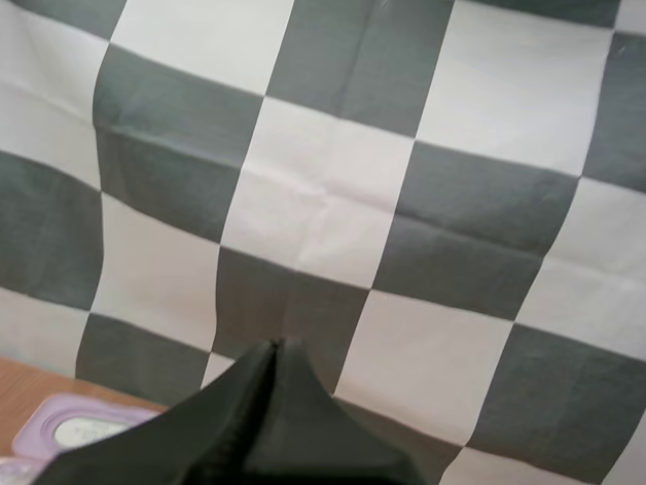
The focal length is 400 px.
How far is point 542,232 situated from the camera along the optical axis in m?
0.38

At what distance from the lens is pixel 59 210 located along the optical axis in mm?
444

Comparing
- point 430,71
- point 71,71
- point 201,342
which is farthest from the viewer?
point 201,342

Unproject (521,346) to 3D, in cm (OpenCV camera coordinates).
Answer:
(20.8, 10.9, 41.4)

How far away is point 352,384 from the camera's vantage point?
1.463 feet

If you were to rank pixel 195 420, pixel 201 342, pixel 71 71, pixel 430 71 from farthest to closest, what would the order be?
pixel 201 342
pixel 71 71
pixel 430 71
pixel 195 420

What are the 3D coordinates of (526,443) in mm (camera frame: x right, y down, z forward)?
(226, 223, 436)

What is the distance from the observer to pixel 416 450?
467mm

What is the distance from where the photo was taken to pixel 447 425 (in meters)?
0.44

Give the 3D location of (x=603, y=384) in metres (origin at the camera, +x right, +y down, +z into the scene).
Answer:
(0.295, 0.149, 0.412)

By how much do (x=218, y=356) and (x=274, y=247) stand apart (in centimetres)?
17.0

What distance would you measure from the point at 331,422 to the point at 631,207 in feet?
1.40

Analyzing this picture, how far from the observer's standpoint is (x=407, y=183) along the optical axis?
1.247 ft

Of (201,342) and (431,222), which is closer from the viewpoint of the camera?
(431,222)

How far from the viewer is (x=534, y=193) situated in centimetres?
37.4

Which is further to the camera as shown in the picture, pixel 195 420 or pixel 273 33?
pixel 273 33

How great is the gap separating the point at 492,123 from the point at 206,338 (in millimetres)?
385

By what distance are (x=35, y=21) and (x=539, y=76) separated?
494mm

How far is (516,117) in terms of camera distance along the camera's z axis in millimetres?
370

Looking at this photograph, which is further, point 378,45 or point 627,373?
point 627,373

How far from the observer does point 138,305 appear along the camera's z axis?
46.8 centimetres

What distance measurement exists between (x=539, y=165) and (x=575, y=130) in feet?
0.15

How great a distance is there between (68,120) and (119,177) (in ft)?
0.26
